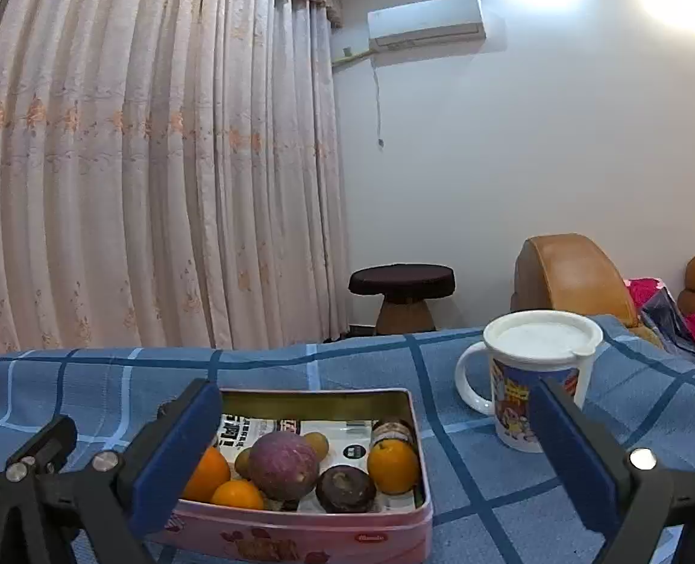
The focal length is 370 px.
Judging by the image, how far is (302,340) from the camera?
2.243m

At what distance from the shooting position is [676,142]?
5.108 feet

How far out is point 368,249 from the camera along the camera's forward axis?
2.681 m

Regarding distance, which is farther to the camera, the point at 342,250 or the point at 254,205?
the point at 342,250

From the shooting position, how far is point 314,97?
2.218 metres

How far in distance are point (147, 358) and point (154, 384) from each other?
3.7cm

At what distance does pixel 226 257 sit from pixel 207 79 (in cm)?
82.2

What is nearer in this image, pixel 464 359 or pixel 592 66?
pixel 464 359

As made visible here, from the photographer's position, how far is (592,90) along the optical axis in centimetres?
176.2

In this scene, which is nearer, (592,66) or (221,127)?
(221,127)

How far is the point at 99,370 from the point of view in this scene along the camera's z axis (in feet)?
1.127

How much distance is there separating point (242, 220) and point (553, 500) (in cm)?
172.0

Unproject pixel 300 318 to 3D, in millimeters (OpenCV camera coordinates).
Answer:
(-286, 221, 2226)

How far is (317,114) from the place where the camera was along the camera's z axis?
226.3 centimetres

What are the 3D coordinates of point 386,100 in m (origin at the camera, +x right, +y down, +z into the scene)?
(0.263, -1.287, 2.385)

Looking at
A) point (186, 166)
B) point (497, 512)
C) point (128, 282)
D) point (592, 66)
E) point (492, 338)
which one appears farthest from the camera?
point (592, 66)

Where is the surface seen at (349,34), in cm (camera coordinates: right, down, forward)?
(-1.6, -188.5, 236.7)

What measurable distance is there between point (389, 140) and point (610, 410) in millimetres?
2465

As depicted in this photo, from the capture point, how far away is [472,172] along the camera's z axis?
2.261m

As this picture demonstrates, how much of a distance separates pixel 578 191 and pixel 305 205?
68.69 inches

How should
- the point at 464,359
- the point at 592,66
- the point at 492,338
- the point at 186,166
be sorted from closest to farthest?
the point at 492,338 → the point at 464,359 → the point at 186,166 → the point at 592,66

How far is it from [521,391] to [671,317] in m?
1.331

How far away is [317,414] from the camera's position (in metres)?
0.315
